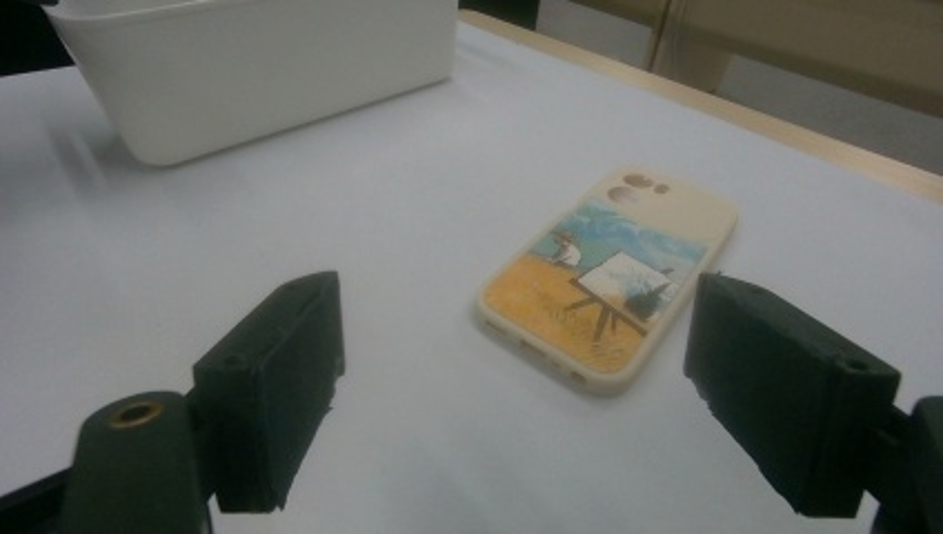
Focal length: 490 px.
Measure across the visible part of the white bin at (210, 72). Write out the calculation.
Actual span ≈ 24.5 cm
Edge pixels: (87, 82), (437, 82)
Apparent span = 437 - 87 = 350 px
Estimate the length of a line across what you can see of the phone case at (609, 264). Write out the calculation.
Actual span ≈ 7.8 cm
Edge pixels: (554, 224), (674, 312)
Apparent span = √((674 - 554)² + (312 - 224)²) = 149 px
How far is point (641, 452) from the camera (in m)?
0.187
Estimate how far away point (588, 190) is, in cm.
31.8
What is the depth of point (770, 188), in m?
0.325
